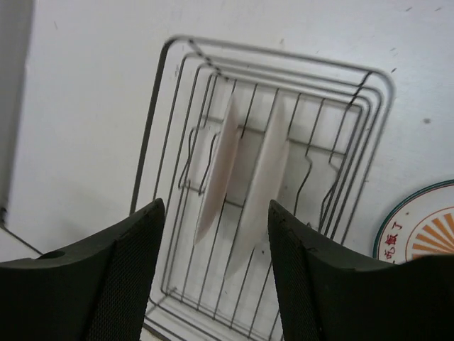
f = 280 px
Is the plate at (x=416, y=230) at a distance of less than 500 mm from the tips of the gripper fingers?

yep

